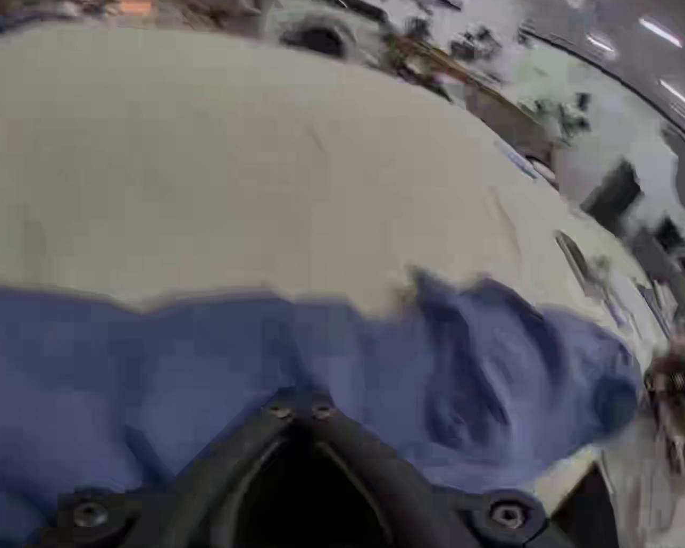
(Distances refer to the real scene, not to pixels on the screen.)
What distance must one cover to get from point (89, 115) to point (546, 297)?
1.734 feet

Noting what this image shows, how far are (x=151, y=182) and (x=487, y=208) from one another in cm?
41.6

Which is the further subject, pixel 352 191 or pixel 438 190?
pixel 438 190

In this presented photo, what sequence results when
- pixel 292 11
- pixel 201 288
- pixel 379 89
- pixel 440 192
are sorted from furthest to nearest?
pixel 292 11 → pixel 379 89 → pixel 440 192 → pixel 201 288

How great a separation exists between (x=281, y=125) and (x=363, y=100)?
27.6 centimetres

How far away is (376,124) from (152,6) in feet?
6.110

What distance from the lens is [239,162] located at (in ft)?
0.722

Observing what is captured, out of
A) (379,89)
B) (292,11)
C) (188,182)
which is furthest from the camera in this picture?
(292,11)

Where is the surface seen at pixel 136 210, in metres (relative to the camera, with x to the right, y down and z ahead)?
(-0.124, -0.038, 0.152)

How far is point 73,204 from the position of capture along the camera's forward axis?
0.131 m

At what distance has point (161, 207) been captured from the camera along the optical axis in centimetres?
16.2

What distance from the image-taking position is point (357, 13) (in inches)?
43.28

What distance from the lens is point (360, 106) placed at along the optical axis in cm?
45.6

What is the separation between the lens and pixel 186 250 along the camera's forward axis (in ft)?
0.508

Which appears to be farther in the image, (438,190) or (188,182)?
(438,190)

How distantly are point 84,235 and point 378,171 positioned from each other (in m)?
0.278

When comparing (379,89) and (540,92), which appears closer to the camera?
(379,89)

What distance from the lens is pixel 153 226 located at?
153mm

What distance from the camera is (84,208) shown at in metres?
0.133

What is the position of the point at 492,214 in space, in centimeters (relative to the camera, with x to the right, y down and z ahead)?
(21.5, -8.0, 39.7)

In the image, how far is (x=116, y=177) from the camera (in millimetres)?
157

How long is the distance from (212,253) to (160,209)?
0.152 ft

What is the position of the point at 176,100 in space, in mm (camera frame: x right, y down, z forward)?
(-164, -176, 241)
